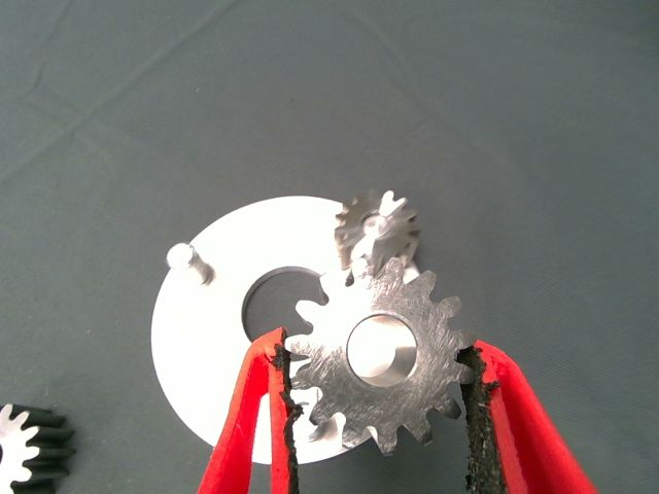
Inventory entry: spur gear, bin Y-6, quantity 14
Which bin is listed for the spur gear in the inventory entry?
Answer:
Y-6
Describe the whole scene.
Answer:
A gripper with red fingers holds a silver gear with a round hole in its centre, above a flat round plate. The plate has a large central hole, an upright pin and another gear near its edge. Part of one more toothed gear shows at the lower left, and everything is on a dark grey-green surface.
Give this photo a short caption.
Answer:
Red gripper holding a metal gear
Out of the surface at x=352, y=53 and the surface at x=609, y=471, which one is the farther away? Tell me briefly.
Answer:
the surface at x=352, y=53
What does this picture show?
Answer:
It shows a red two-fingered gripper holding a metal gear over a round silvery-white plate that has a pin and another gear on it.
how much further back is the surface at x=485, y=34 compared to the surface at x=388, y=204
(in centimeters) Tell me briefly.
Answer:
10.6 cm, approximately.
